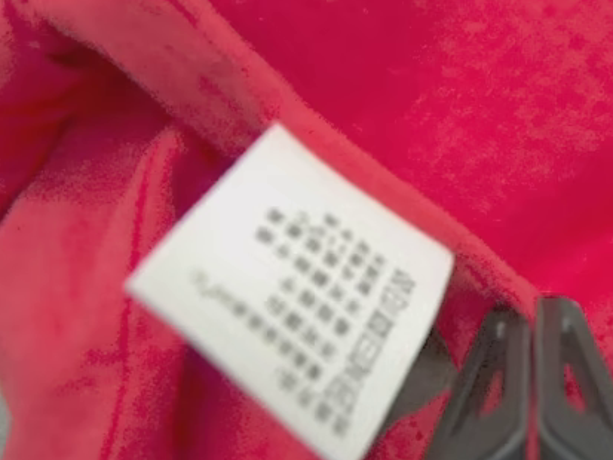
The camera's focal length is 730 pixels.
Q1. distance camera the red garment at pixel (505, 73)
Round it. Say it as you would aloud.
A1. twelve centimetres

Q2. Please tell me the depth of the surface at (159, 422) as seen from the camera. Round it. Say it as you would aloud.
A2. ten centimetres

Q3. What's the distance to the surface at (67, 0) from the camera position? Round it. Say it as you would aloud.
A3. eleven centimetres

